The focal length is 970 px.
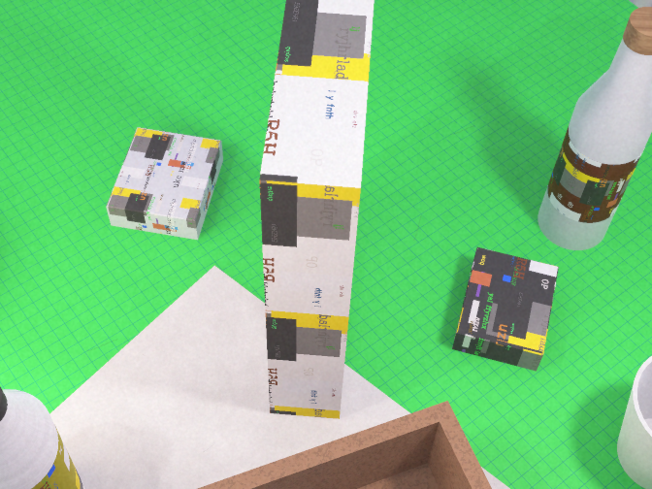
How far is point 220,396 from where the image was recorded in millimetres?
743

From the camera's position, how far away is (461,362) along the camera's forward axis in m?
0.768

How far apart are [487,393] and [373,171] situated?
235 mm

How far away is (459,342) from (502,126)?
0.814 feet

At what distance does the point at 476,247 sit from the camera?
0.799m

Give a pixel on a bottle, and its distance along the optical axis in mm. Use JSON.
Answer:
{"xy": [5, 439], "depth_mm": 561}

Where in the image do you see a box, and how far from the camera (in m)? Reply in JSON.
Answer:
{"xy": [313, 200], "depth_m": 0.515}

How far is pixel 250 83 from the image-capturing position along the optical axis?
935mm

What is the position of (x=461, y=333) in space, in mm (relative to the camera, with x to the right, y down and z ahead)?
(105, 69, 751)

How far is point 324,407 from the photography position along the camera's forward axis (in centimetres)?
71.9

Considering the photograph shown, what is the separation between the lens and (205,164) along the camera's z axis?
83.9 centimetres

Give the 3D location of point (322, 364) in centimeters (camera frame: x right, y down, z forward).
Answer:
(-0.2, 8.2, 66.5)

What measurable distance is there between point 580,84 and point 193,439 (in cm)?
51.1

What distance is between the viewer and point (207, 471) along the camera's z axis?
0.709 metres

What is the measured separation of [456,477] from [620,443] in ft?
0.465

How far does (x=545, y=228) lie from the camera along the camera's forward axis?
2.739 feet
